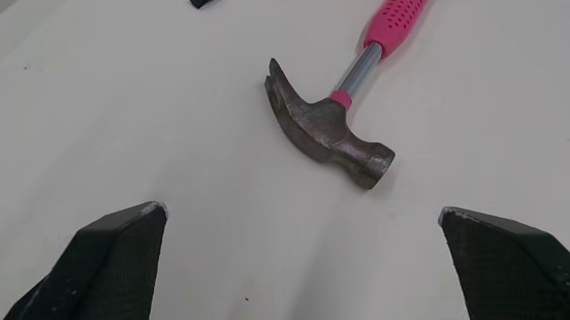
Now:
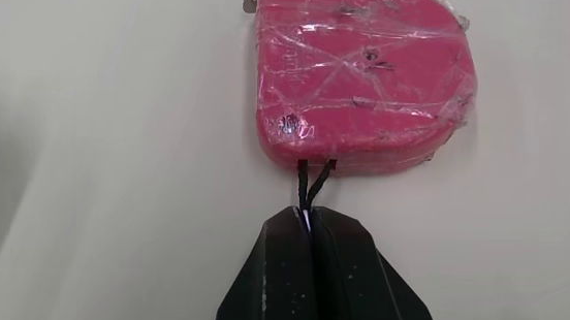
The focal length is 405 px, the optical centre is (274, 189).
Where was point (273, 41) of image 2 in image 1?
out of view
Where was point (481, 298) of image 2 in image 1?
[267, 53]
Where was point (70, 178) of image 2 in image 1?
out of view
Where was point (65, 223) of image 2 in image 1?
out of view
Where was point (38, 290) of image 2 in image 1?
out of view
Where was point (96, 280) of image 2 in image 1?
out of view
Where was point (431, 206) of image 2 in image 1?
[262, 18]
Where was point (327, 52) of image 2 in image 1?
out of view
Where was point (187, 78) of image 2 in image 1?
out of view
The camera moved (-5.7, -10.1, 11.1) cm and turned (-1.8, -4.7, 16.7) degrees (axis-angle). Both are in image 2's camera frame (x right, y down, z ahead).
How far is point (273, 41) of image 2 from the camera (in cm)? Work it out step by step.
Same point in image 1: out of view, so can't triangulate
Depth: about 10.8 cm
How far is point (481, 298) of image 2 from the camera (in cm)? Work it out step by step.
Same point in image 1: (267, 53)
Lens distortion: small
Without the rotation = (267, 53) rotated by (1.8, 4.7, -16.7) degrees = (259, 42)
Shift in y = 42 - 298 = -256 px
Pixels from centre = 42 - 189 = -147 px
Depth = (focal length * move down - pixels from centre * move ahead) / shift = (405 * (-10.1) - (-147) * 11.1) / (-256) = (-4090.5 - (-1631.7)) / (-256) = -2458.8 / (-256) = 9.6 cm
